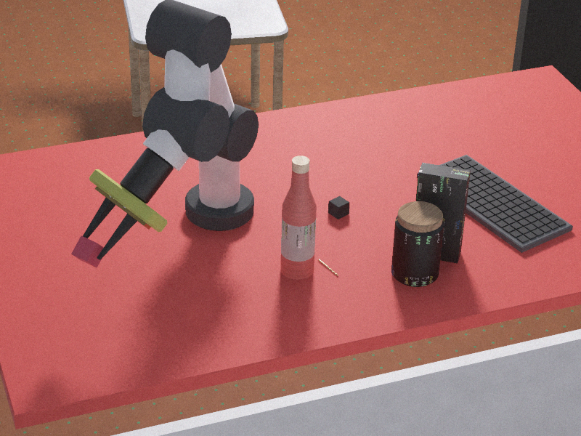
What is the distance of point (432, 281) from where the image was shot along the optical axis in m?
2.399

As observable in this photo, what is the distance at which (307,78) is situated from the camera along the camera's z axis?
14.844 ft

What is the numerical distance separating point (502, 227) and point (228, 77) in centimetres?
213.4

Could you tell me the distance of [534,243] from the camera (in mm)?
2498

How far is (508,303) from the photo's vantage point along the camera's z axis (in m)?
2.368

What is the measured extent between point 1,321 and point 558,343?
937 mm

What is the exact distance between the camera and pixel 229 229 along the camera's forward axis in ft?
8.294

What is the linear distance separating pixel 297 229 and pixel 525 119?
76.4 centimetres

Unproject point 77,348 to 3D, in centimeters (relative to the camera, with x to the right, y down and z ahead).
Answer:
(-35.2, 21.5, 224.2)

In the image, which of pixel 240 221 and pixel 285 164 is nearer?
pixel 240 221

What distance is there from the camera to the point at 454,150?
278.1cm

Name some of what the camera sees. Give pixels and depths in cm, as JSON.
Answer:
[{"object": "cube", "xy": [87, 251], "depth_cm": 223.1}]

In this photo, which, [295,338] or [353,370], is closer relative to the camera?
[295,338]

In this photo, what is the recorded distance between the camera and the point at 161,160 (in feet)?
7.337

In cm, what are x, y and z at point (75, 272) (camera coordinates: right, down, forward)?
(-38.2, 9.7, 241.1)

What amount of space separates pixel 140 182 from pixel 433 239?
51.3 cm

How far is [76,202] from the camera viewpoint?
259.3 cm
